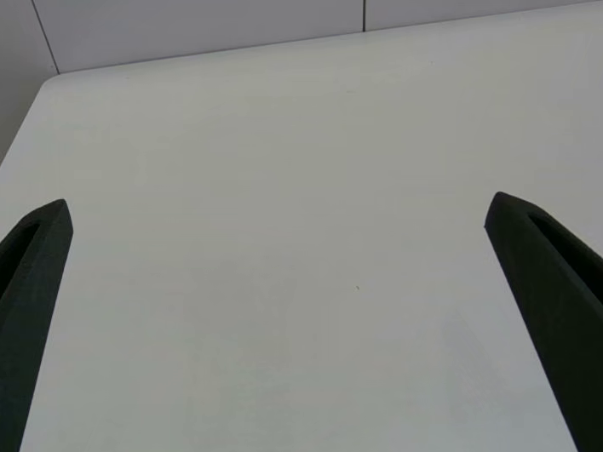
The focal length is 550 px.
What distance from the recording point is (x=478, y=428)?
1.007 ft

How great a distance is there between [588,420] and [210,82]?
0.603 m

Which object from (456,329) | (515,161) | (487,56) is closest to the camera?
(456,329)

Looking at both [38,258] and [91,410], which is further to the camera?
[91,410]

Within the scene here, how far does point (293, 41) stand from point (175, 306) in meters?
0.448

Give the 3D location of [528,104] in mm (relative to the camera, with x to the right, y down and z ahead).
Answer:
(219, -118, 561)

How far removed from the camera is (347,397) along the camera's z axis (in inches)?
12.72

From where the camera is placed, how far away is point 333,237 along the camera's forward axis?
428 mm

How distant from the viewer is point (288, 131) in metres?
0.547

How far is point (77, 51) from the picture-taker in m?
0.681

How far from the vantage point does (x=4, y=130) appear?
29.26 inches

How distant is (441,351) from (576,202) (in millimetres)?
186

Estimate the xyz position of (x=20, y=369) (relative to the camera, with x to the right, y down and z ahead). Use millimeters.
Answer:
(-46, 23, 85)

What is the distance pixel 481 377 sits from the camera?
1.083 ft

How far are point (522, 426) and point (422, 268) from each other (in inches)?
4.96

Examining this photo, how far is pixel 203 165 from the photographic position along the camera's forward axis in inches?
20.13

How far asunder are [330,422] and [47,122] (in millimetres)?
473

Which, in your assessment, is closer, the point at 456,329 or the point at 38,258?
the point at 38,258

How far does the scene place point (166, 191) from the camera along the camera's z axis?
484mm

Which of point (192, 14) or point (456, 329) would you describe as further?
point (192, 14)

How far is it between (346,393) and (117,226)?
0.242 meters

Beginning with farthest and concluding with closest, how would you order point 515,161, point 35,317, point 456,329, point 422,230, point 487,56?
point 487,56 > point 515,161 > point 422,230 > point 456,329 > point 35,317

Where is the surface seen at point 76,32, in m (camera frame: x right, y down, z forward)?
(-0.282, -0.242, 0.664)
